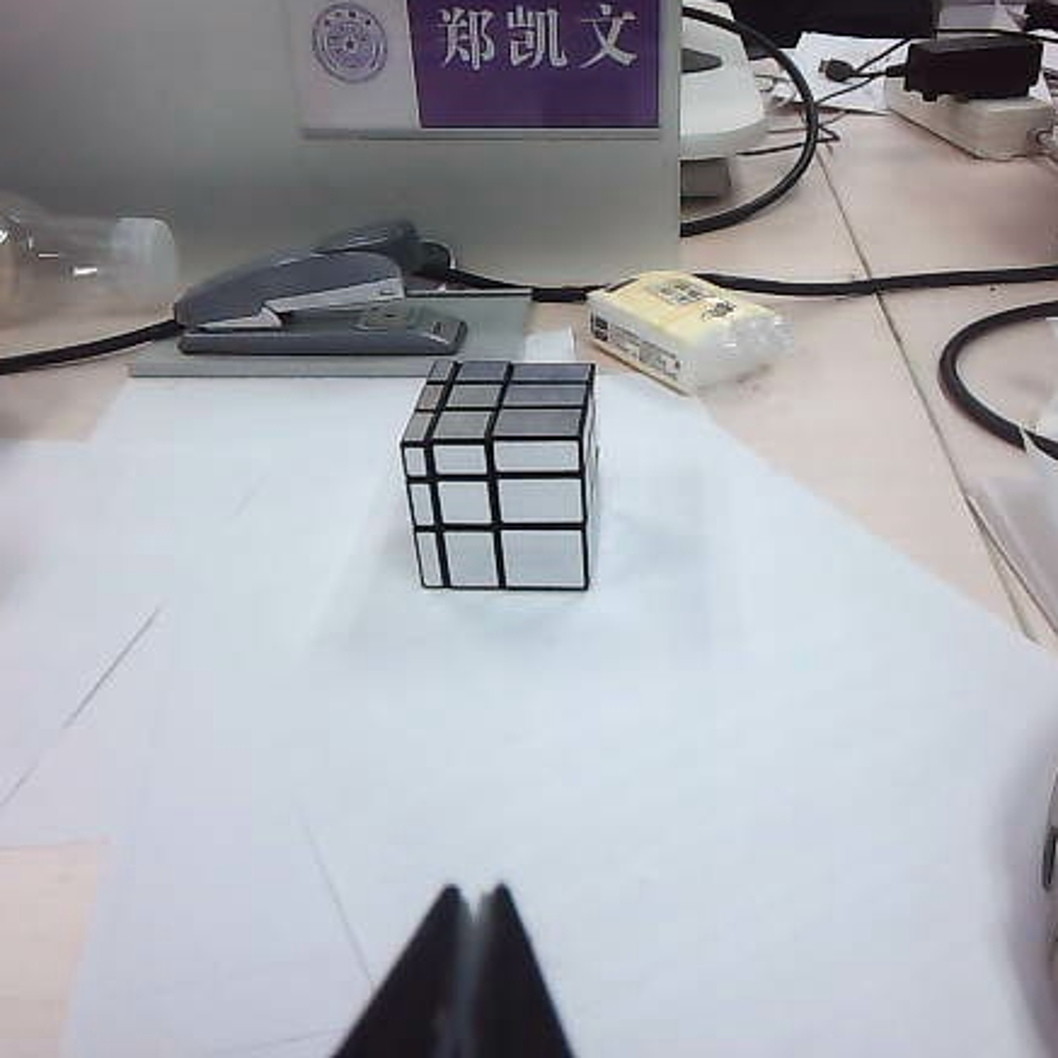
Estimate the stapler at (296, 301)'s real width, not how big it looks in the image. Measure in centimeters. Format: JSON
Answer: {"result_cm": 4.7}
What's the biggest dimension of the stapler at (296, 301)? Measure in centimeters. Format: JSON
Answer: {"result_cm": 10.9}
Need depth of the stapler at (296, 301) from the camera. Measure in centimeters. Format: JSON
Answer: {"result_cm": 51.5}
